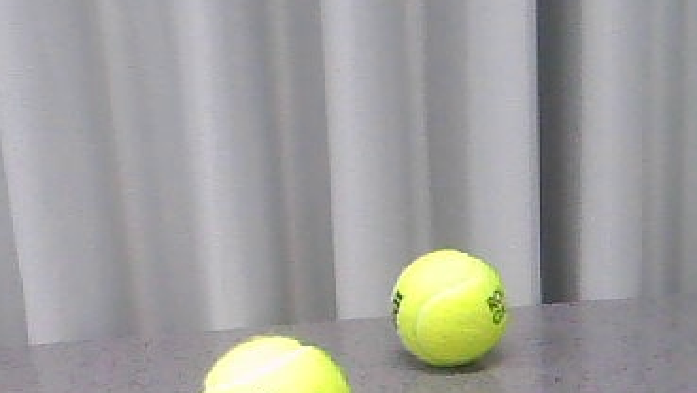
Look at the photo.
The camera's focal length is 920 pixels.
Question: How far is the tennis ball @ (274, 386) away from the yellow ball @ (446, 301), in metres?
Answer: 0.174m

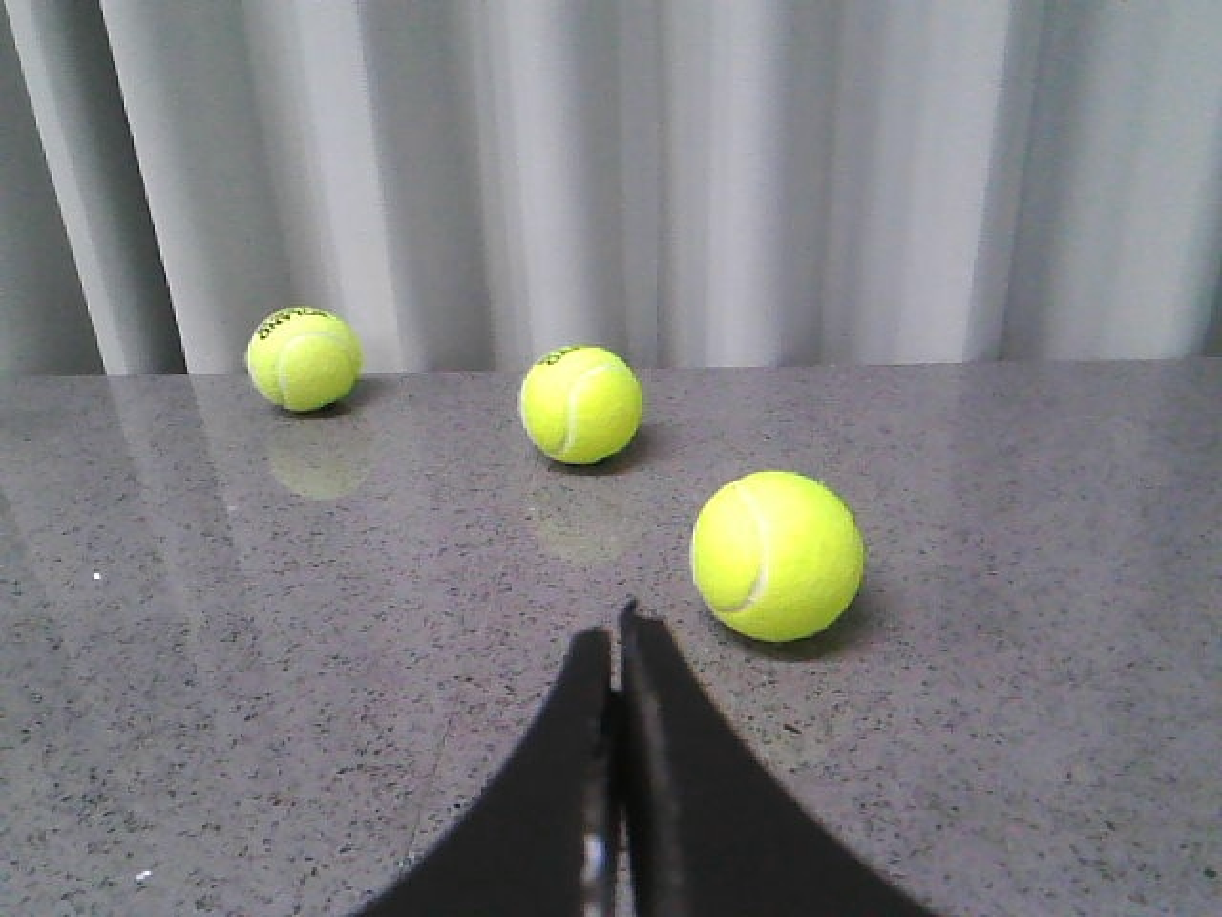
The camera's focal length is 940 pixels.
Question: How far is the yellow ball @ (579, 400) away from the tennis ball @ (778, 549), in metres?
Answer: 0.180m

